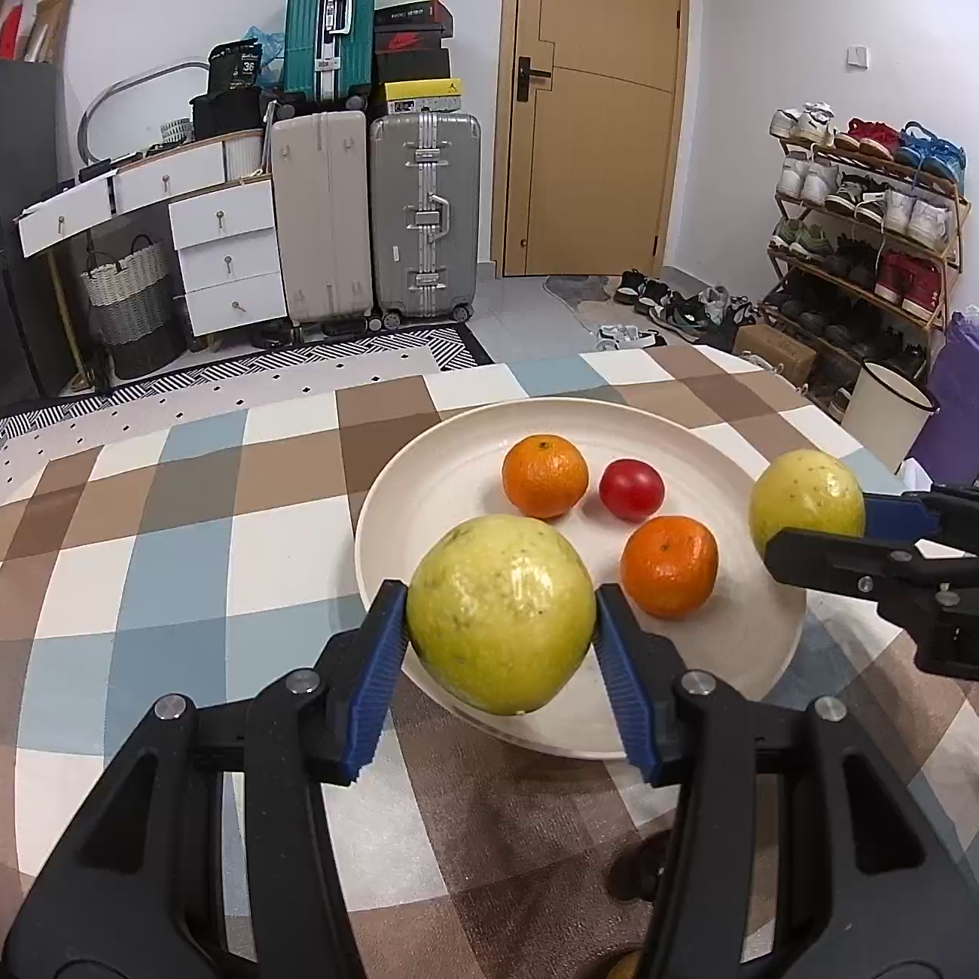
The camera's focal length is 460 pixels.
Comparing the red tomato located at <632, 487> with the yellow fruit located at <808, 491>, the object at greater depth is the red tomato.
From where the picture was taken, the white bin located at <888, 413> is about 33 inches away.
